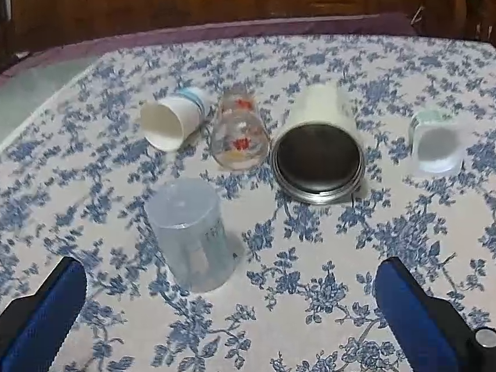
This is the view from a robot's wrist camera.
<question>An arm moving in from the image's right side grabs the first object it reaches horizontally. Which is it, the white paper cup at pixel (172, 121) or the cream steel-lined tumbler? Answer in JSON.</question>
<answer>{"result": "the cream steel-lined tumbler"}</answer>
<question>With the origin at the small pale green cup at pixel (436, 143) and x increasing to the left in the image, is the cream steel-lined tumbler's x coordinate negative or positive? Answer in JSON.</question>
<answer>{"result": "positive"}</answer>
<question>To crop the translucent plastic cup at pixel (192, 233) out of this picture while leaving the small pale green cup at pixel (436, 143) in, which edge, left or right, should the crop come from? Answer in JSON.</question>
<answer>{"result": "left"}</answer>
